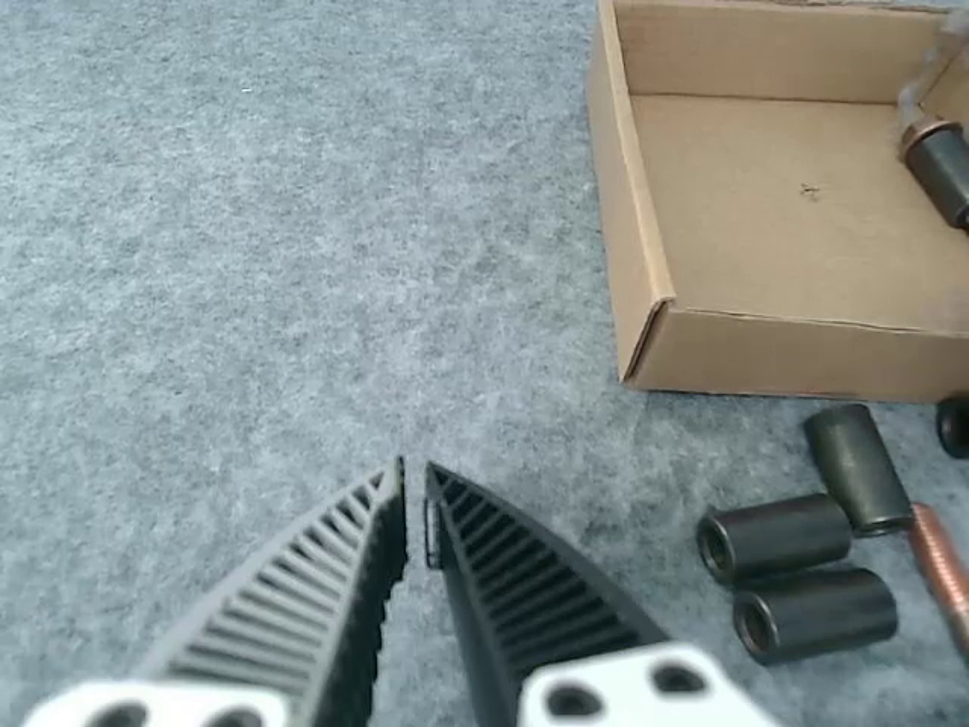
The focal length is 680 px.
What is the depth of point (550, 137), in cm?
28.7
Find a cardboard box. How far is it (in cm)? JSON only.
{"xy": [786, 356], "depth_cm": 19.8}
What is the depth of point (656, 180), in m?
0.278
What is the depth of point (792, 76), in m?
0.299
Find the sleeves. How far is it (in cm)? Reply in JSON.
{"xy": [774, 538], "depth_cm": 17.3}
